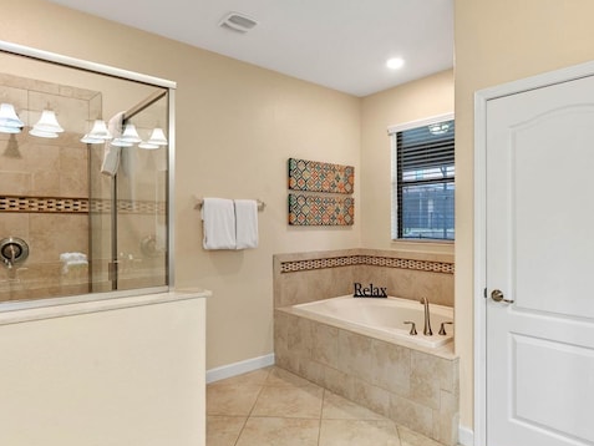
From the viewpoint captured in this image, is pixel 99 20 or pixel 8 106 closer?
pixel 8 106

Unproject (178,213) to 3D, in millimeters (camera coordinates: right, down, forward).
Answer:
(-912, -72, 3071)

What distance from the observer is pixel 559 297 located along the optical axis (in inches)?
72.6

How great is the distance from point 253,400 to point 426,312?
1491 millimetres

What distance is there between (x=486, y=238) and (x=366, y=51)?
1.89 m

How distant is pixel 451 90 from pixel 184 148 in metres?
2.36

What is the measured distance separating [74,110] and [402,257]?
300 cm

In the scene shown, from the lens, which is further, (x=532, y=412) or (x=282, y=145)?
(x=282, y=145)

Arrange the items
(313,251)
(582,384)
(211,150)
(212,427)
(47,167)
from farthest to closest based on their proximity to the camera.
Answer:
(313,251) → (211,150) → (212,427) → (47,167) → (582,384)

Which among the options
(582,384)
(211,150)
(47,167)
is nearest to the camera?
(582,384)

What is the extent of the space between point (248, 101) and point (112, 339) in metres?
2.45

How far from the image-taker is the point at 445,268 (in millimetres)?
3451

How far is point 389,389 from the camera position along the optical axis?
254cm

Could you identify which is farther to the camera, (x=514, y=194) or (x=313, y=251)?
(x=313, y=251)

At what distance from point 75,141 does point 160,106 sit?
1.79ft

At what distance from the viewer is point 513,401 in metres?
2.01

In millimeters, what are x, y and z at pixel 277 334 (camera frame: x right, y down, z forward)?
(-175, 1026, 3575)

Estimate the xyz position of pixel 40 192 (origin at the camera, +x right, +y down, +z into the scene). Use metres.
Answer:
(-1.43, -0.17, 2.26)

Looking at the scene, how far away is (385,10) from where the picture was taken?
2.56 metres

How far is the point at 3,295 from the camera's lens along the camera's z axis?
150 centimetres

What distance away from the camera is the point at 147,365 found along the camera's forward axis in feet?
5.44

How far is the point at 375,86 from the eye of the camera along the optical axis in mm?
3961

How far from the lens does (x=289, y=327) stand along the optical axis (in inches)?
135
